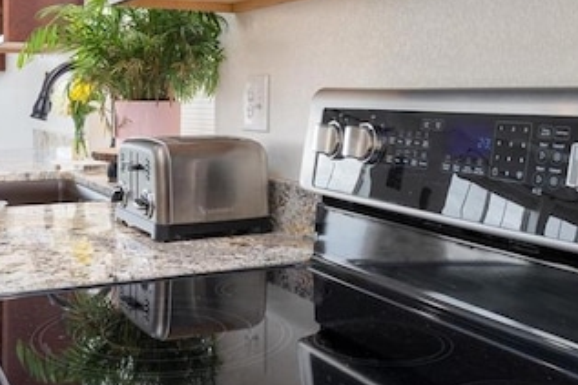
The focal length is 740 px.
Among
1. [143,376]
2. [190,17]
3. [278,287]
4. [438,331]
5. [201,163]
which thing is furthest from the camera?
[190,17]

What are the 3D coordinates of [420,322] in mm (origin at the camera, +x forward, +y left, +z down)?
(948, -162, 159)

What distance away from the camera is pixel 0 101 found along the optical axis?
183 inches

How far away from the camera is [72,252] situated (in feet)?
4.01

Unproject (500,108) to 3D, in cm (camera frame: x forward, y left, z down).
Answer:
(86, -24, -10)

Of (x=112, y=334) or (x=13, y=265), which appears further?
(x=13, y=265)

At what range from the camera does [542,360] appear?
0.81 metres

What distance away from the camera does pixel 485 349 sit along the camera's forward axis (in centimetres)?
85

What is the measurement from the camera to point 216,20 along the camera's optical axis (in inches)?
67.0

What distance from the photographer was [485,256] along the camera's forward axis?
35.7 inches

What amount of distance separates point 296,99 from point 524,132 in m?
0.67

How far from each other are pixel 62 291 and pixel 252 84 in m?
0.70

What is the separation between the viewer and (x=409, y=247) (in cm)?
102

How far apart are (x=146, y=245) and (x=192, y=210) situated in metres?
0.10

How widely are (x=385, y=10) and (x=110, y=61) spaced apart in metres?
0.80

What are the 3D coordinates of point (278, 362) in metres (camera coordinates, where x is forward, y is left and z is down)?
(0.82, 0.01, 0.18)

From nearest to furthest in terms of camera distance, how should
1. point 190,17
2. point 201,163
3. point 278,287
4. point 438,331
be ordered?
point 438,331 < point 278,287 < point 201,163 < point 190,17

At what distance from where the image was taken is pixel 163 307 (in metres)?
1.00

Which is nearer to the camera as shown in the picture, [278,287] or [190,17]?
[278,287]

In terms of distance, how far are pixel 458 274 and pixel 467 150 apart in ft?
0.52

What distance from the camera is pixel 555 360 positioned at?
80 centimetres

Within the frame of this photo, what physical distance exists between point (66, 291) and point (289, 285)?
1.04 feet
